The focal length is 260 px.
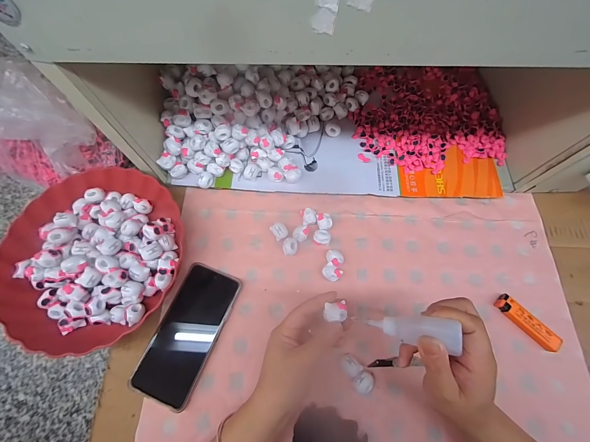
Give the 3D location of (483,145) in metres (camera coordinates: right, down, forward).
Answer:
(0.311, -0.125, 0.423)

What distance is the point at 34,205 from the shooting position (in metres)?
0.357

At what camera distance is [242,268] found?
0.370 metres

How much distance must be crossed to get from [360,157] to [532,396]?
39.0 cm

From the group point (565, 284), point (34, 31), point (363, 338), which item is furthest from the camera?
point (565, 284)

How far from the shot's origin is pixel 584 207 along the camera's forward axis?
0.411m

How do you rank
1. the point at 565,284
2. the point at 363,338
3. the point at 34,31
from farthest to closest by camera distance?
the point at 565,284, the point at 363,338, the point at 34,31

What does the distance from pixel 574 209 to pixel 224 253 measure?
0.550 meters

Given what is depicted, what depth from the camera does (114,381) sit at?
1.031 ft

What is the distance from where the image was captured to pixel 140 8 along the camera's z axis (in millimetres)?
175

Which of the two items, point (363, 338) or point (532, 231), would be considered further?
point (532, 231)

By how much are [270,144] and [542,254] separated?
1.436 ft

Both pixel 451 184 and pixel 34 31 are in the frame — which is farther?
pixel 451 184

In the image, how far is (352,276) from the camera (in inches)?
14.29

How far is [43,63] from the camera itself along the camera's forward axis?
0.208 metres

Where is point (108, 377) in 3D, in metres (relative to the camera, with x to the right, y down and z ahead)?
(-0.231, 0.194, 0.318)

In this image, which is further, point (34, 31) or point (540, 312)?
point (540, 312)

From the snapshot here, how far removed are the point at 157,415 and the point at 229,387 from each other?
8.6 centimetres

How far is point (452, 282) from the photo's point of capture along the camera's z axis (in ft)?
1.203

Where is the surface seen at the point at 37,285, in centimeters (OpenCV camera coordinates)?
(-34.2, 8.6, 34.0)

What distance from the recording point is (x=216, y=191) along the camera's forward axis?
404mm

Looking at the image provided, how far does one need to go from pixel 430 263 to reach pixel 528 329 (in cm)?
13.8

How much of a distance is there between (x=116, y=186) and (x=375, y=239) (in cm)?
40.6
